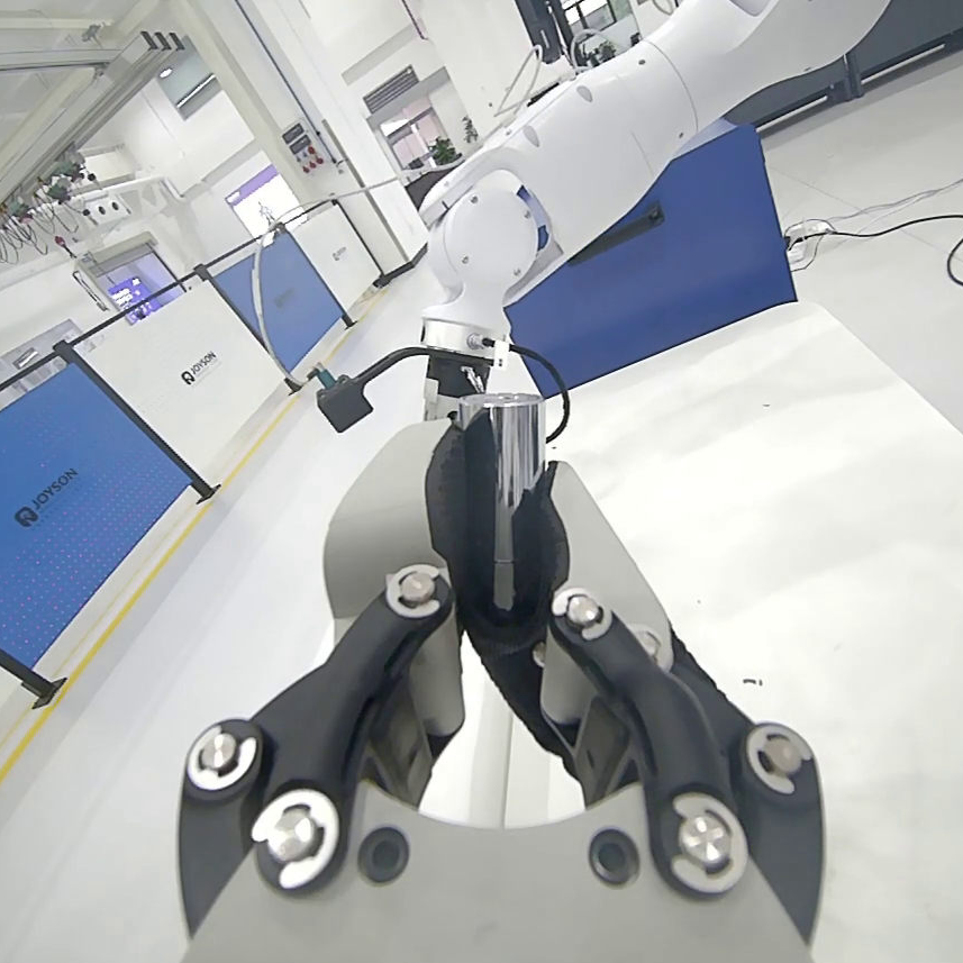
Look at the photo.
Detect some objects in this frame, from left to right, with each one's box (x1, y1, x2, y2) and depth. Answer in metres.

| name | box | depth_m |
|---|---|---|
| white partition panel | [88, 283, 283, 473] | 3.740 |
| blue partition panel | [214, 233, 343, 371] | 4.990 |
| white partition panel | [290, 206, 381, 311] | 5.676 |
| blue partition panel | [508, 122, 796, 388] | 0.724 |

